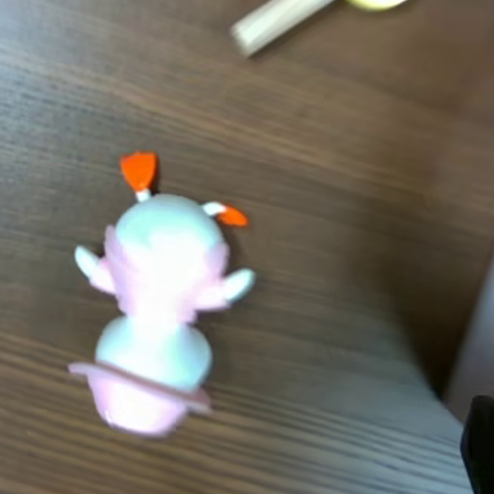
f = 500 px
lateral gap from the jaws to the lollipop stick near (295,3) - Right by 3.0 cm
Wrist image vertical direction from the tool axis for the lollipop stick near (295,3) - Up
